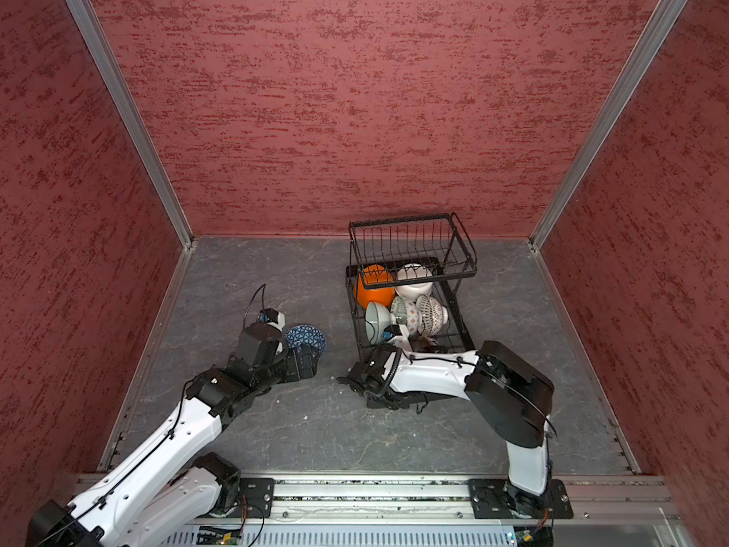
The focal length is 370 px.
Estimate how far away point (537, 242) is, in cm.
126.2
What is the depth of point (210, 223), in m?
1.231
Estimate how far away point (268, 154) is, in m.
1.026
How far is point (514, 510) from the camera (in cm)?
73.0
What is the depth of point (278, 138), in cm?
98.4
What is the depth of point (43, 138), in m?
0.680
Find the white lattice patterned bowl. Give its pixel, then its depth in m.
(432, 314), 0.922 m
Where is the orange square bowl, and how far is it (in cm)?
(386, 297), 100.3 cm
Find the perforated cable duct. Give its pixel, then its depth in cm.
(497, 537), 71.8 cm
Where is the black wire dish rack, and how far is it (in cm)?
(386, 255), 92.7 cm
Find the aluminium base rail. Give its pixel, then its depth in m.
(296, 498), 0.764 m
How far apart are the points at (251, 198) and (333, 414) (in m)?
0.685
